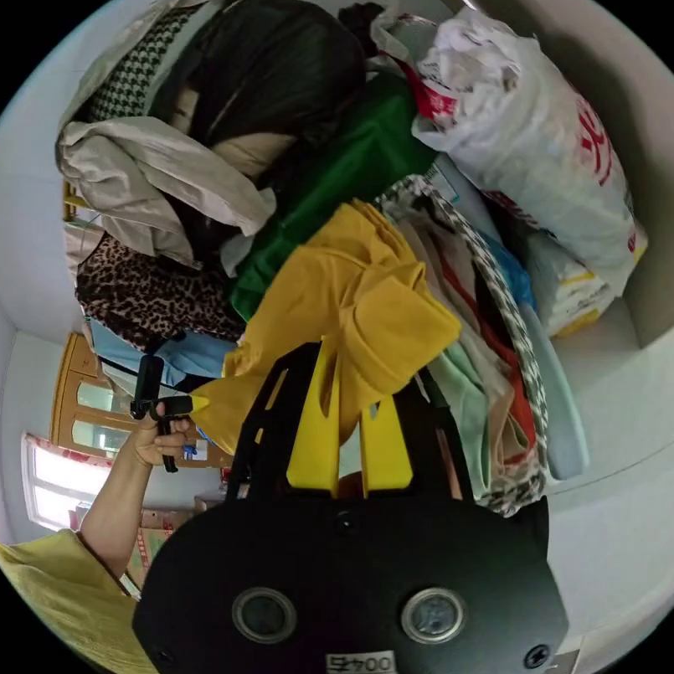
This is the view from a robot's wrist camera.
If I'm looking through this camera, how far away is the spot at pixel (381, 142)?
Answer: 25.0cm
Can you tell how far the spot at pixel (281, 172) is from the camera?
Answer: 34.2cm
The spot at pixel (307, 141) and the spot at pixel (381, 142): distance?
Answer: 11.6cm
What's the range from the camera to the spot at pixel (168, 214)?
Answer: 33.0cm
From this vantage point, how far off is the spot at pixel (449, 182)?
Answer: 30.4cm
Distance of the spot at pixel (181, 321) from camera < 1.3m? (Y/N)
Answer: Y
